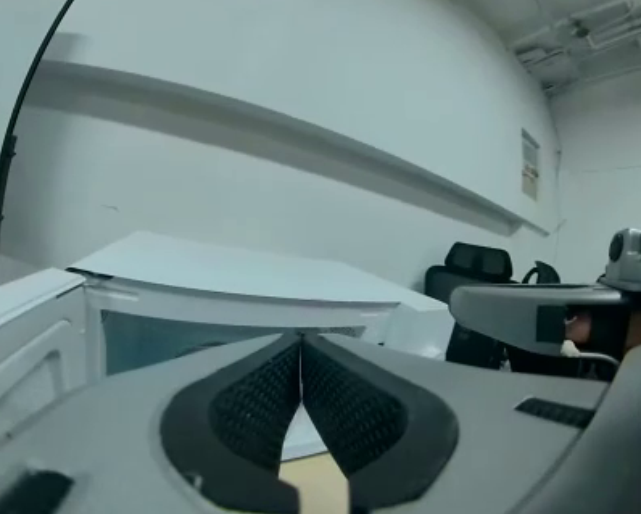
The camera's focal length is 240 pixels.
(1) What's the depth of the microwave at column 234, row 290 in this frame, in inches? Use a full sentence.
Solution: The microwave at column 234, row 290 sits 8.3 in from the camera.
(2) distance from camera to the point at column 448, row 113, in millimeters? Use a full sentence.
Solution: In camera coordinates, the point at column 448, row 113 has a depth of 1102 mm.
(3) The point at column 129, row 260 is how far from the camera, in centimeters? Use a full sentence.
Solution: Relative to the camera, the point at column 129, row 260 sits at a depth of 20.0 cm.
